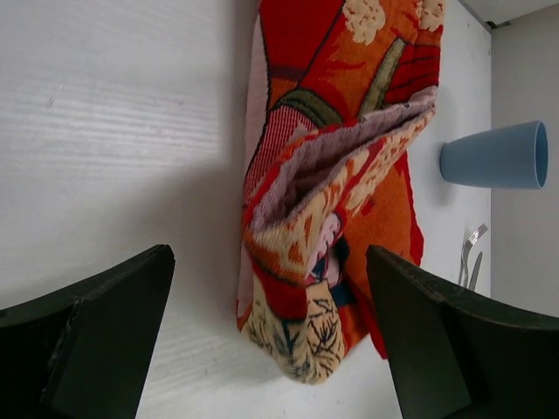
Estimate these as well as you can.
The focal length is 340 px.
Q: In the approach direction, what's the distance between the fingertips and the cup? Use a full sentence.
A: Projected onto the approach axis, the distance from the fingertips to the cup comes to 20 centimeters.
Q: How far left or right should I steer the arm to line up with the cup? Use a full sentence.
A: Centering the tool tip on the cup calls for a sideways translation of 26 centimeters right.
